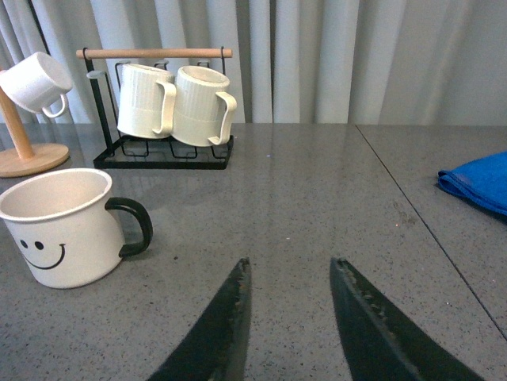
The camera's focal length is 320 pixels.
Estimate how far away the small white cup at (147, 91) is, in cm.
43.4
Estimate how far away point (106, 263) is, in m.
0.292
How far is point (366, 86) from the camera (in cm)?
65.3
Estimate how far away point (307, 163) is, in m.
0.520
